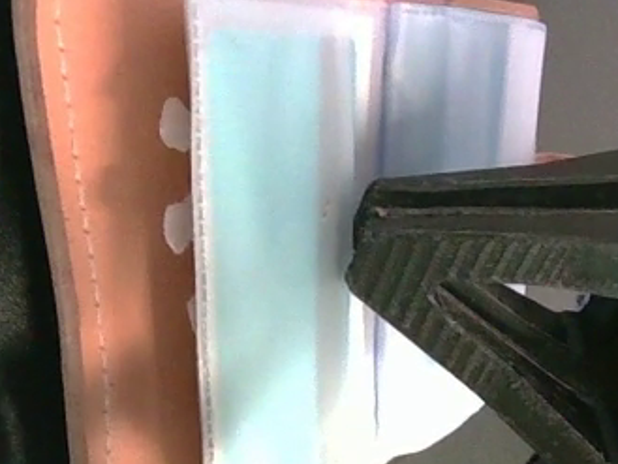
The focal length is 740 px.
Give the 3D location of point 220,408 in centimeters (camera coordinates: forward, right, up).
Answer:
(10.5, -1.2, -2.5)

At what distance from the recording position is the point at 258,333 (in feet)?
0.365

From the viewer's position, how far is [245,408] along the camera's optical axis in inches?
4.34

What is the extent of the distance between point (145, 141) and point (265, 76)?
0.066 feet

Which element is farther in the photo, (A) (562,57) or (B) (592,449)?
(A) (562,57)

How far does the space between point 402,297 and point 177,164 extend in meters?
0.048

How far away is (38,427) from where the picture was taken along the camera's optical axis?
95 millimetres

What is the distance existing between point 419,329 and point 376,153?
0.034 metres

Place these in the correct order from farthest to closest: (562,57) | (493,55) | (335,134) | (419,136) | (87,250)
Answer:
(562,57) > (493,55) > (419,136) > (335,134) > (87,250)

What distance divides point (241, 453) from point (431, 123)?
0.077m

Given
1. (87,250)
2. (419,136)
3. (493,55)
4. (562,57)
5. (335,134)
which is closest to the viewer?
(87,250)

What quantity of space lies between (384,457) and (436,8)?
0.095 meters

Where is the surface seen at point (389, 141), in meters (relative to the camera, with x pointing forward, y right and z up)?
(0.140, 0.015, 0.017)

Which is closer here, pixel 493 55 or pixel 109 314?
pixel 109 314

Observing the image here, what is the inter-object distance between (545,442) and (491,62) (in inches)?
3.36

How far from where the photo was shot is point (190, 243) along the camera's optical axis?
0.106m

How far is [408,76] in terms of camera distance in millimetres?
140

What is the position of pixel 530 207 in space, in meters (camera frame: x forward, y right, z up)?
(0.138, 0.042, 0.005)

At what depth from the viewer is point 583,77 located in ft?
0.834

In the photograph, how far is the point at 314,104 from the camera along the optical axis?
118 millimetres

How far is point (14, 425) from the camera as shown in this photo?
0.093 metres

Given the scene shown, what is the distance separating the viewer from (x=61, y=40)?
86 mm

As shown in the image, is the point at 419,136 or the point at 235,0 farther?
the point at 419,136
